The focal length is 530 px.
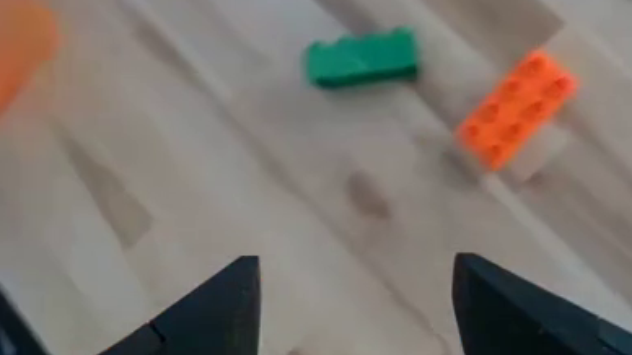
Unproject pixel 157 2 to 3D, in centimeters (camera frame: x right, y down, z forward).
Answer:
(-11.2, -12.4, 37.3)

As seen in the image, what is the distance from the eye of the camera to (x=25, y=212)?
0.396 metres

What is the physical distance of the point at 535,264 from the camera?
30.4cm

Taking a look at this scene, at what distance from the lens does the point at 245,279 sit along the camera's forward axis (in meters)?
0.093

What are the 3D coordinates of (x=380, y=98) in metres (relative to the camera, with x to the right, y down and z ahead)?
(0.040, -0.049, 0.330)

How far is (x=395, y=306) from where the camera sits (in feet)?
1.061

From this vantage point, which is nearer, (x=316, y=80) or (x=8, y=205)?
(x=316, y=80)

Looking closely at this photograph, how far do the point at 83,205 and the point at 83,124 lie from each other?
0.196ft

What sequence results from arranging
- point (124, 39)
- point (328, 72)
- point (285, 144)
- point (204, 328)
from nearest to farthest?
point (204, 328) < point (328, 72) < point (285, 144) < point (124, 39)

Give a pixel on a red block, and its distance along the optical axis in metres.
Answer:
(518, 106), 0.292 metres

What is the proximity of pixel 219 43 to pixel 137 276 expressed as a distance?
17.2cm

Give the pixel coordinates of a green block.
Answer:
(360, 59)

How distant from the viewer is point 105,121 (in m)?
0.381

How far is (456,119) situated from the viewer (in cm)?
31.8

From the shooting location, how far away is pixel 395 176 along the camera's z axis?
326 mm

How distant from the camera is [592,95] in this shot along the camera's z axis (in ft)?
0.982

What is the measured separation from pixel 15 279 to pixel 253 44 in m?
0.254

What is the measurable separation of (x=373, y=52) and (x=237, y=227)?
143 mm

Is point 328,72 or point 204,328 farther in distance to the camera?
point 328,72
